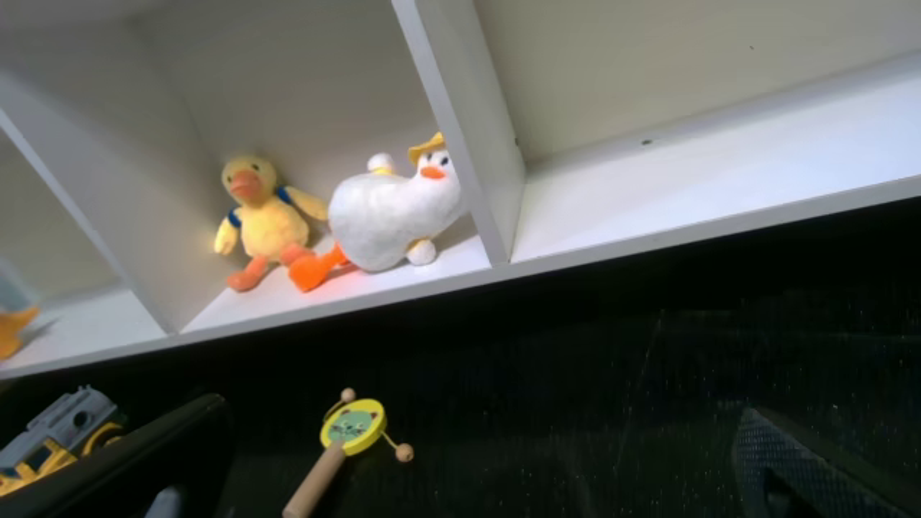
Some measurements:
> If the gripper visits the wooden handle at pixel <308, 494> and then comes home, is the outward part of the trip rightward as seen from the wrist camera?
No
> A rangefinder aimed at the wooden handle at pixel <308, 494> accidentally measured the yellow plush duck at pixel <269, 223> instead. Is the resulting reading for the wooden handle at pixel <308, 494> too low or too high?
Too high
